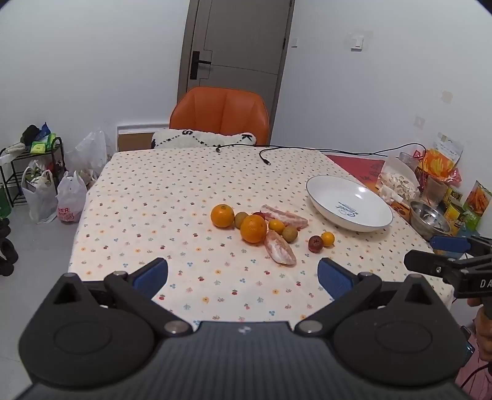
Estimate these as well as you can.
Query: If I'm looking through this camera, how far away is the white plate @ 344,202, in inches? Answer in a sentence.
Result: The white plate @ 344,202 lies at roughly 19.8 in from the camera.
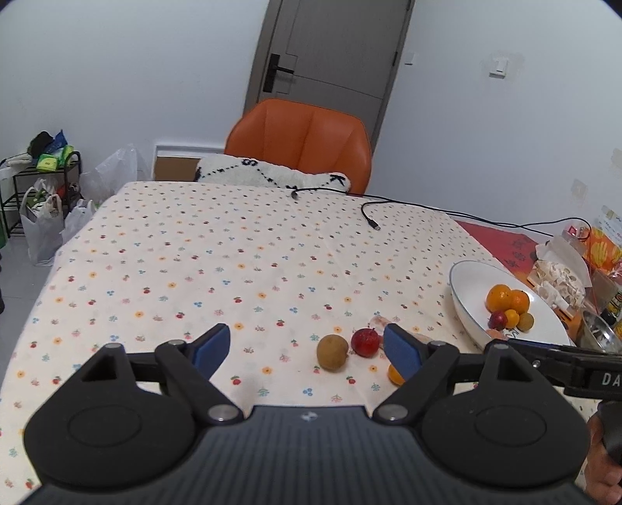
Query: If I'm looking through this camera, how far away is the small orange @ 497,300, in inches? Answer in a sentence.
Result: The small orange @ 497,300 lies at roughly 12.5 in from the camera.
